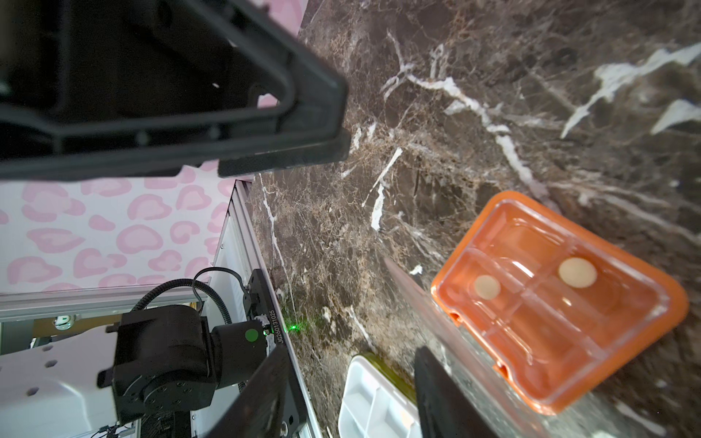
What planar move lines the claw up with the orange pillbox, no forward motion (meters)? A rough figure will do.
To face the orange pillbox head-on, the hand should translate 0.09 m to the right and 0.01 m up.
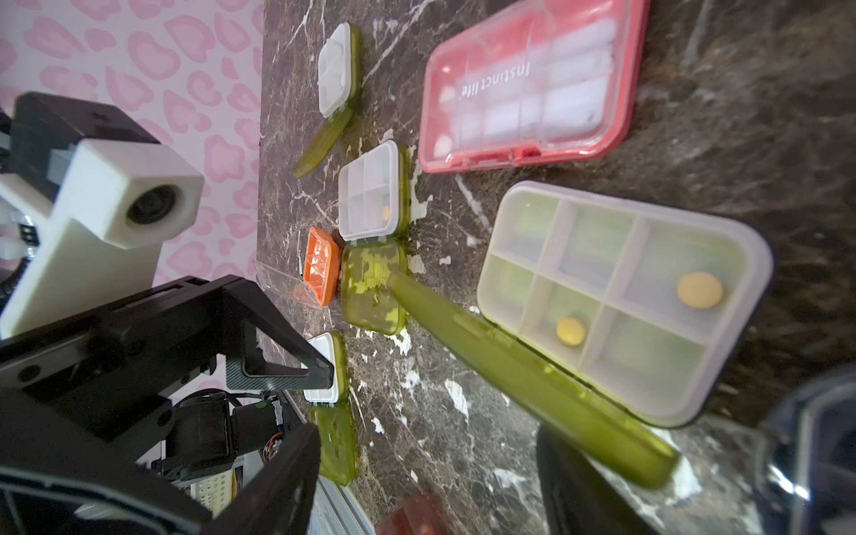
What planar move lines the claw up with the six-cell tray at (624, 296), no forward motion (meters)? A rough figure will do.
To face the six-cell tray at (624, 296) head-on, the hand should translate 0.07 m to the right and 0.03 m up.
